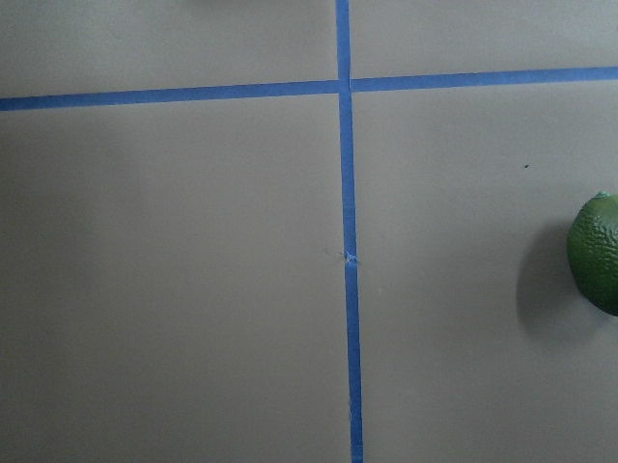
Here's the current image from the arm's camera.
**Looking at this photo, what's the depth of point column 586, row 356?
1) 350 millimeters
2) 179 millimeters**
1

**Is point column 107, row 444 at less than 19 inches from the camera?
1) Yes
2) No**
1

